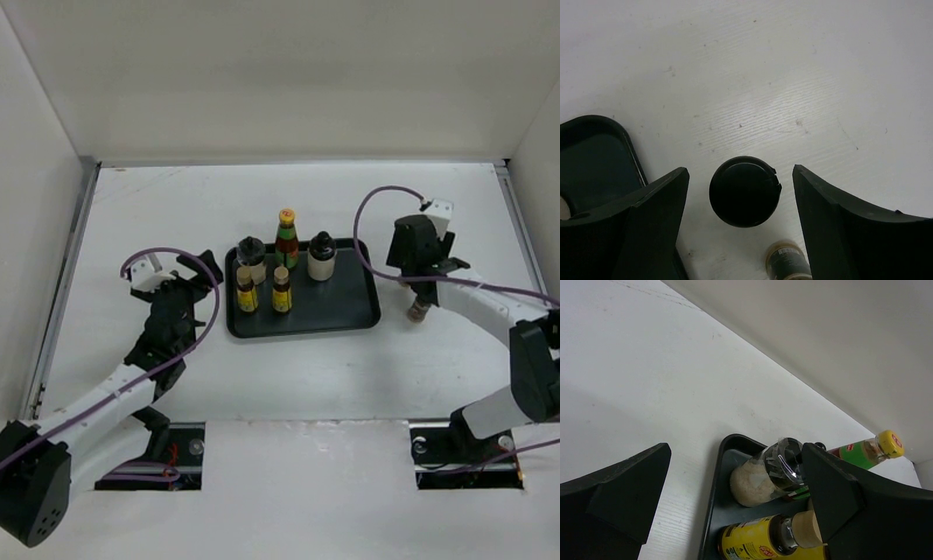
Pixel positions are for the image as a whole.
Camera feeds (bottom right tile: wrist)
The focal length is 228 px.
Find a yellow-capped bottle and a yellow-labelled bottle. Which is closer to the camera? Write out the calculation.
Yellow-capped bottle: pixel (868, 449), depth ≈ 27.1 cm
Yellow-labelled bottle: pixel (758, 542), depth ≈ 21.8 cm
Depths: 21.8 < 27.1
Closer to the camera: yellow-labelled bottle
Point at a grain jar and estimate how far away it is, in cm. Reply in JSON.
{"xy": [761, 478], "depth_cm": 27.5}
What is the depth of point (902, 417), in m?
0.675
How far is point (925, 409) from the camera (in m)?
0.640
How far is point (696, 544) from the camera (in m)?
0.266
